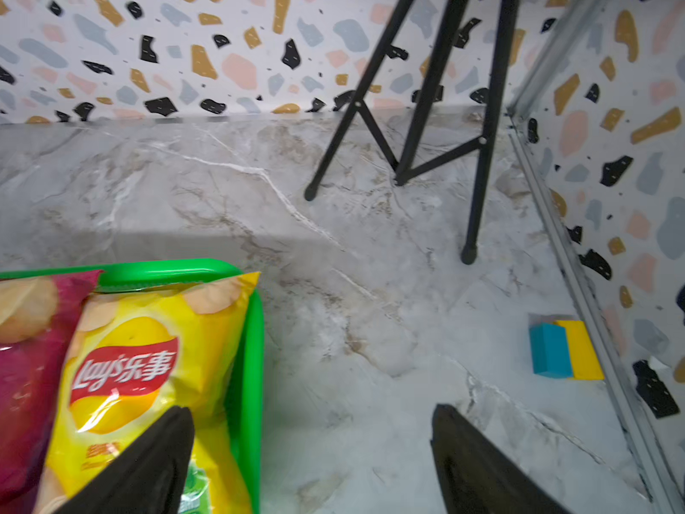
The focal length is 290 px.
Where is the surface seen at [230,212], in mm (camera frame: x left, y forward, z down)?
(173, 423, -64)

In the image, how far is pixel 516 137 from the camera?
52.0cm

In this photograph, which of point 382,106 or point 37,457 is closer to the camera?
point 37,457

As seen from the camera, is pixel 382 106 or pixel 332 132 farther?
pixel 382 106

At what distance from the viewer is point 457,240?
1.377 feet

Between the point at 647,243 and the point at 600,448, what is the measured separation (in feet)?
0.749

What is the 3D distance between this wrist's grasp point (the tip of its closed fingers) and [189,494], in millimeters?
150

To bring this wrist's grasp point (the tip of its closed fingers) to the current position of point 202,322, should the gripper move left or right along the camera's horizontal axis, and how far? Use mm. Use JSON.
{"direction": "left", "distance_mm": 99}

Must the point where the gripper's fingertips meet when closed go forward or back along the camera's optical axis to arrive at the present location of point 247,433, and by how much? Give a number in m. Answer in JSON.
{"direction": "forward", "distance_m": 0.127}

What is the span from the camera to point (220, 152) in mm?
473

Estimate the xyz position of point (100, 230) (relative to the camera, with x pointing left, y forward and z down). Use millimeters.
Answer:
(368, 398, -38)

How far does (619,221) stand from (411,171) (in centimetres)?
27.3

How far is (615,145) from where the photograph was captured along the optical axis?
0.418 meters

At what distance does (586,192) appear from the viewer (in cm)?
45.8

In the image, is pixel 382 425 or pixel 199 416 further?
pixel 382 425

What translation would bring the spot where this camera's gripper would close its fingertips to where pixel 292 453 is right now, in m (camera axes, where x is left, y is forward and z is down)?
(0.045, 0.206, 0.144)

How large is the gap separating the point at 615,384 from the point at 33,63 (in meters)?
0.927

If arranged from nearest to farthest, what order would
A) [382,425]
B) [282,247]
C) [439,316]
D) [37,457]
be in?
[37,457] → [382,425] → [439,316] → [282,247]

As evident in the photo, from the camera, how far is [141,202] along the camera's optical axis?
1.385 ft

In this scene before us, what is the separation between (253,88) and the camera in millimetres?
503

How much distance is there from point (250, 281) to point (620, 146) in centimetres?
49.1

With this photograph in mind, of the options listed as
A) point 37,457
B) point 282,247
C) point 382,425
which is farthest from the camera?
point 282,247

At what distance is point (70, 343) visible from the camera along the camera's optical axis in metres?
0.211

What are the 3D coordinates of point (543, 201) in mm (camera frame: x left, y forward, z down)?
(-297, 467, -78)

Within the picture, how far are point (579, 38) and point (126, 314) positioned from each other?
66.4 centimetres

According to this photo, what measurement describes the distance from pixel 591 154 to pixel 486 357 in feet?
1.058

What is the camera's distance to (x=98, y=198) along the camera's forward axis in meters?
0.421
